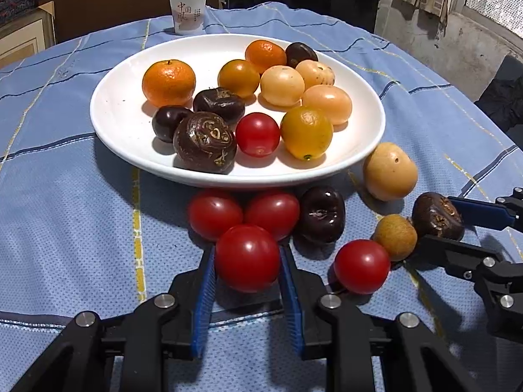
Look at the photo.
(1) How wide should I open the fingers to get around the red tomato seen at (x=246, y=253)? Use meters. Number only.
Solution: 0.03
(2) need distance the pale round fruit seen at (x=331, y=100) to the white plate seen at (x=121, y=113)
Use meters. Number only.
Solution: 0.18
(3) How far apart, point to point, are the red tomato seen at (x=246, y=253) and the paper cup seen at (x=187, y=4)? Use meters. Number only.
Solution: 0.44
